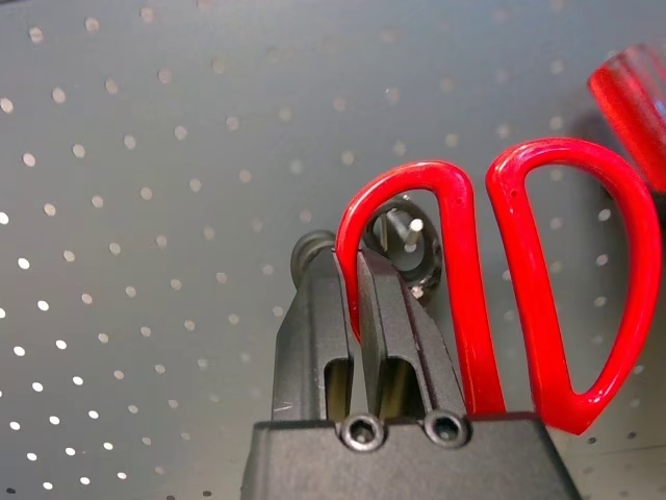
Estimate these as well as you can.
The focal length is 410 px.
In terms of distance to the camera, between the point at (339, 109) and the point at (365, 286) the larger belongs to the point at (339, 109).
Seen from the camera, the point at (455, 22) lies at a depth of 183 millimeters.
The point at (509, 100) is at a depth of 188 millimeters.
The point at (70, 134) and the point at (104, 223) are 49 millimeters apart.
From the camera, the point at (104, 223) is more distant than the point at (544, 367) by 119 millimeters.
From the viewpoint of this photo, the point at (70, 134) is 217 millimeters away.
